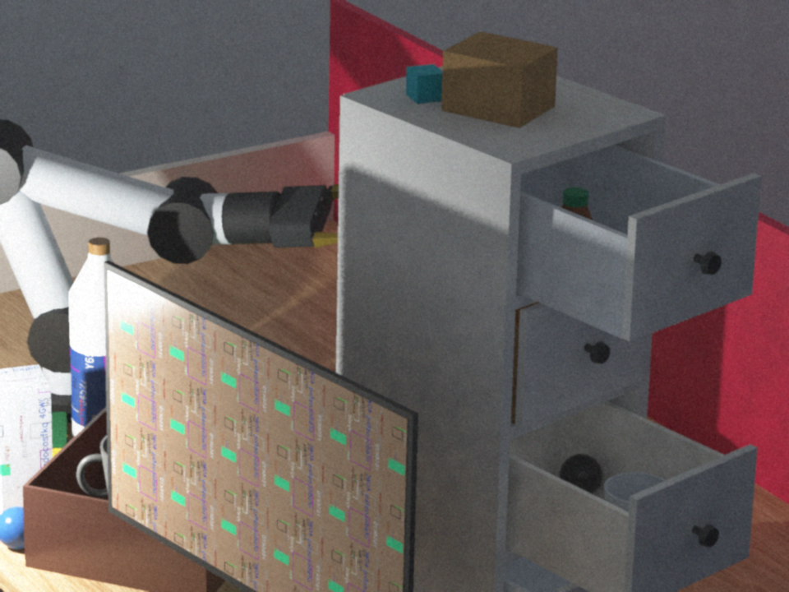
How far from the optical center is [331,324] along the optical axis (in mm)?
4597

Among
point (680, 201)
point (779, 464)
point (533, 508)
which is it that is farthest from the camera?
point (779, 464)

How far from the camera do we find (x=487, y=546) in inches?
138.92

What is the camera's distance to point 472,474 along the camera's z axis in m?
3.515

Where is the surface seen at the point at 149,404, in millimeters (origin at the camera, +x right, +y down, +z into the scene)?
(-305, 134, 3621)

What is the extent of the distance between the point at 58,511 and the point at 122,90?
3352 mm

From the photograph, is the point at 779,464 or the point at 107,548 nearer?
the point at 107,548

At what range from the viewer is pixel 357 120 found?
3.506m

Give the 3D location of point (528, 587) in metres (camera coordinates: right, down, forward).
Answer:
(0.175, 0.379, 3.796)

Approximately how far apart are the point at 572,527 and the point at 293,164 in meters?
1.593

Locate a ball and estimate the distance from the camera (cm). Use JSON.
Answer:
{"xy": [12, 528], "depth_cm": 386.8}

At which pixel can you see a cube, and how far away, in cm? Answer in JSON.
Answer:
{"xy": [424, 83], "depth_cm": 349.0}

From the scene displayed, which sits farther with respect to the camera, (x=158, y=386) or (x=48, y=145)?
(x=48, y=145)

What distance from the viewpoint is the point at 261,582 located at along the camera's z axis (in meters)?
3.539

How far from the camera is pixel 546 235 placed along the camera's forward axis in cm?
334.7

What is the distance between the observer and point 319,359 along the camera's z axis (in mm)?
4474

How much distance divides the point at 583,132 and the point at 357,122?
0.916ft

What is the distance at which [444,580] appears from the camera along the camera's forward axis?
3.609 metres

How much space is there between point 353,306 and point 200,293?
1.123m
